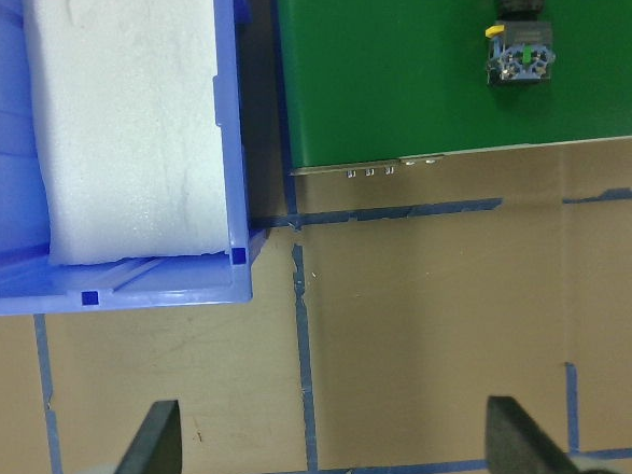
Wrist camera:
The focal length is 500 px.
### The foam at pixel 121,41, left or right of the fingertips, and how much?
left 151 mm

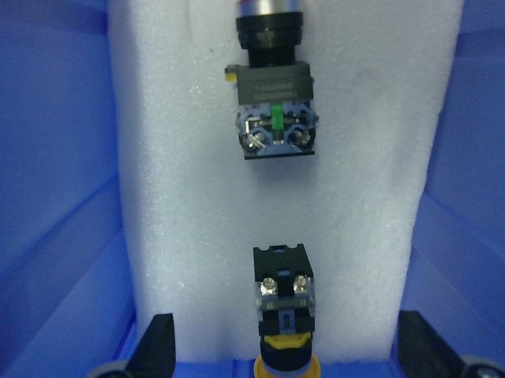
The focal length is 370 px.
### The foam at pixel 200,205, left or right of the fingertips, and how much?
left 42 mm

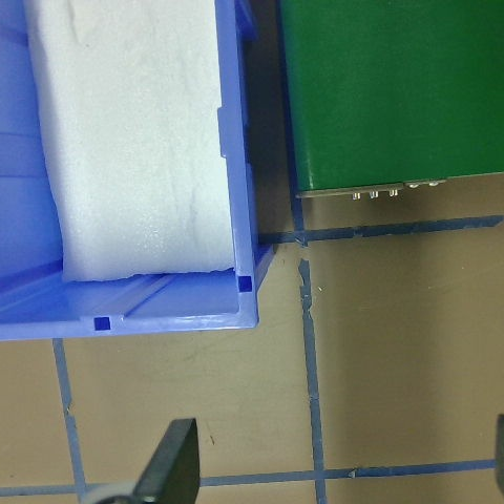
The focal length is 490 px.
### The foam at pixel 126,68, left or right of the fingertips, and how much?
left 159 mm

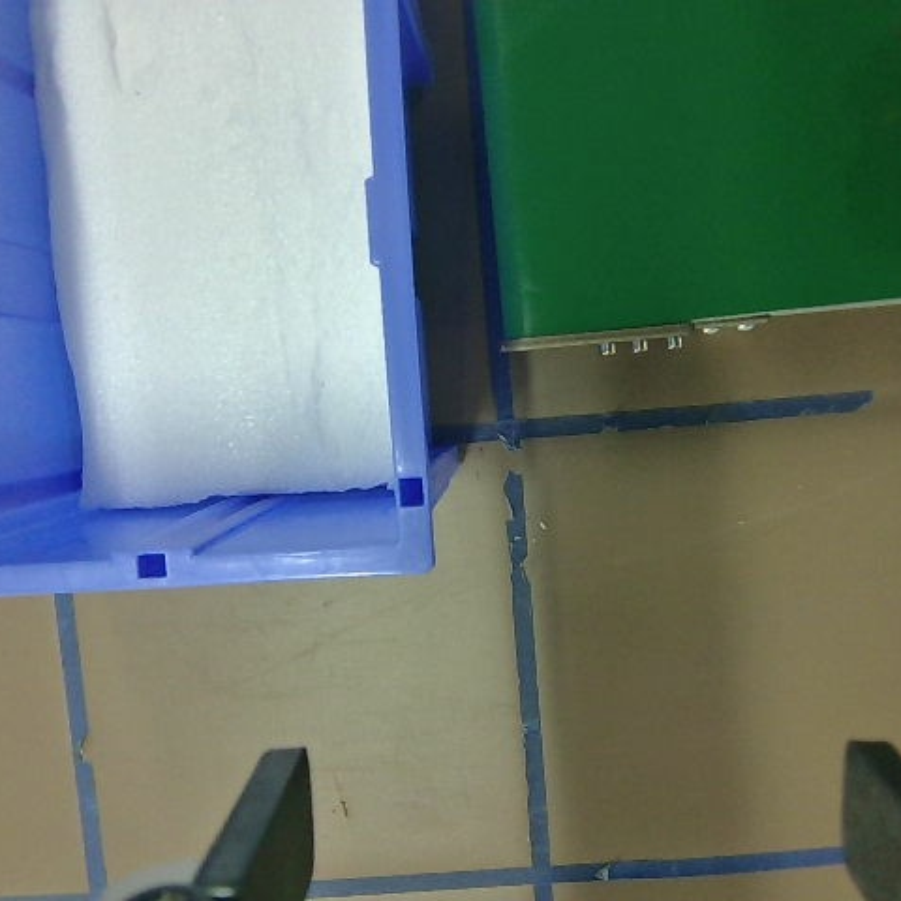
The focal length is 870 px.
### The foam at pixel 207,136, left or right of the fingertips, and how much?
left 151 mm

